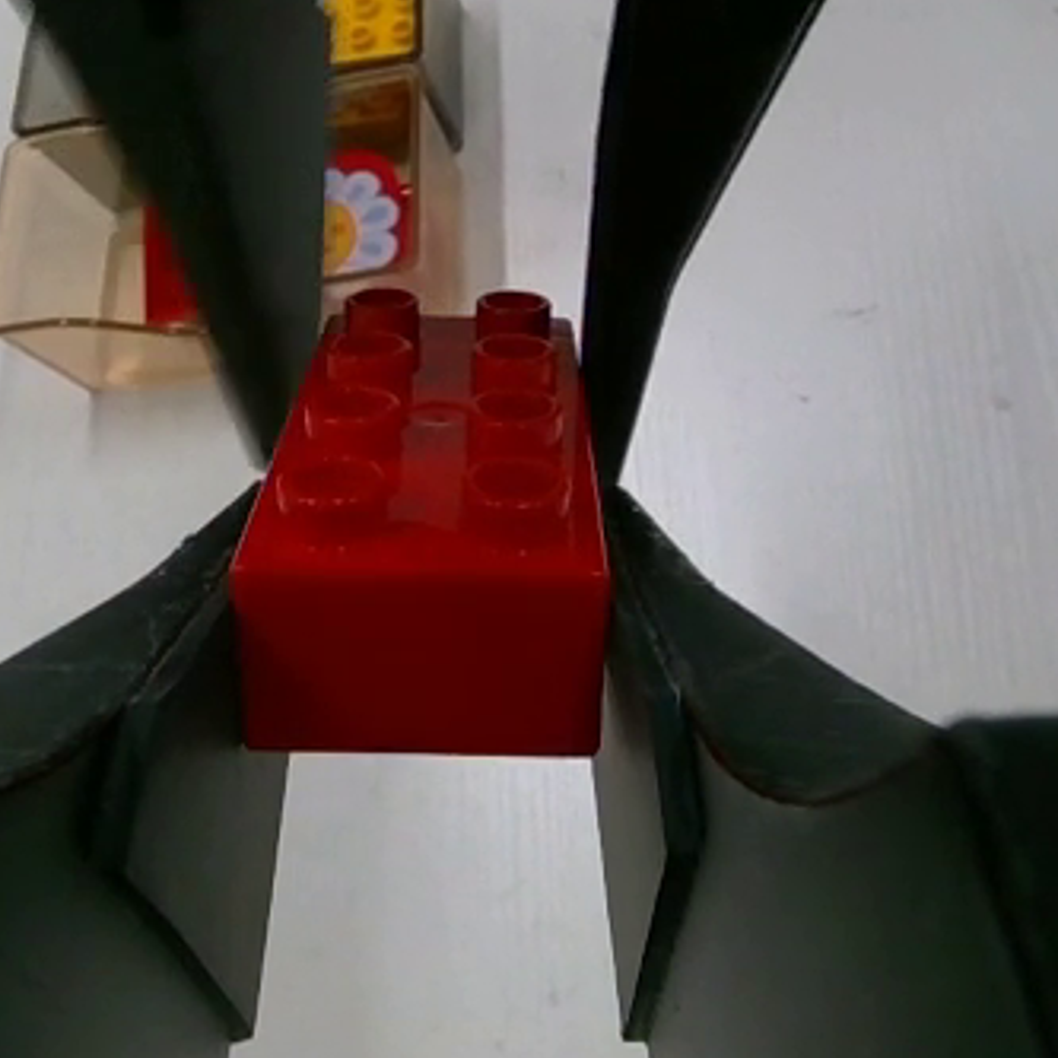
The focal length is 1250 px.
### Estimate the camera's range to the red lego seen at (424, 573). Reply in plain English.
The depth of the red lego seen at (424, 573) is 10.4 centimeters.

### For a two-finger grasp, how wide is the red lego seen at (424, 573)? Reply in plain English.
To grasp the red lego seen at (424, 573), the gripper must open about 3.1 centimeters.

